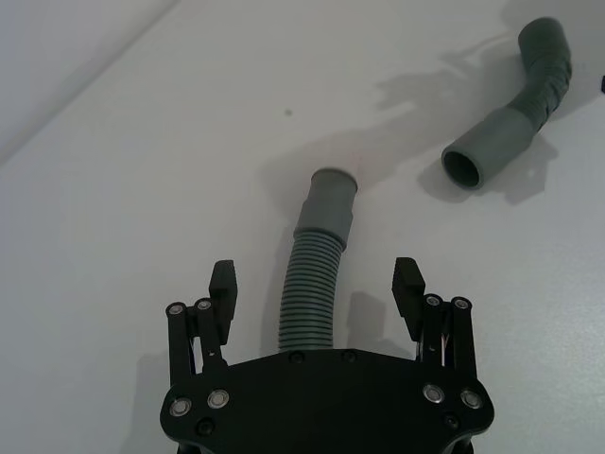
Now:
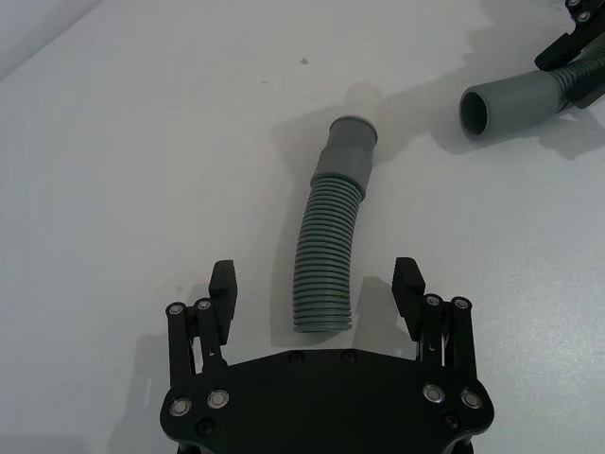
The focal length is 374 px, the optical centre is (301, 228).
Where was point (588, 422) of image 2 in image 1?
out of view
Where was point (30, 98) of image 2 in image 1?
[39, 190]
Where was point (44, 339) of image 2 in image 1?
[46, 415]
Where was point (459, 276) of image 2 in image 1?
hidden
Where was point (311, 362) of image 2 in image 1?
on the gripper
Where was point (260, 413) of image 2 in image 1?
on the gripper
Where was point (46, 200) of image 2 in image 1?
[50, 283]
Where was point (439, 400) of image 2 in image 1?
on the gripper
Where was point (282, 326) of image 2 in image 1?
hidden
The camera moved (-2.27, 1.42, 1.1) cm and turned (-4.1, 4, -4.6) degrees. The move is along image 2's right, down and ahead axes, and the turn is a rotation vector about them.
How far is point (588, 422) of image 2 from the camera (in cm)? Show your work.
Same point in image 1: out of view, so can't triangulate
Estimated depth ≈ 12.2 cm
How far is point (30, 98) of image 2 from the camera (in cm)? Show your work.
Same point in image 1: (39, 190)
Lens distortion: small
With the camera's turn undone = (39, 190) rotated by (4.1, -4, 4.6) degrees = (0, 136)
Shift in y = 136 - 98 = 38 px
Pixels from centre = 136 - 228 = -92 px
Depth = (focal length * move down - pixels from centre * move ahead) / shift = (374 * 1.42 - (-92) * 1.1) / 38 = (531.08 - (-101.2)) / 38 = 632.28 / 38 = 16.6 cm
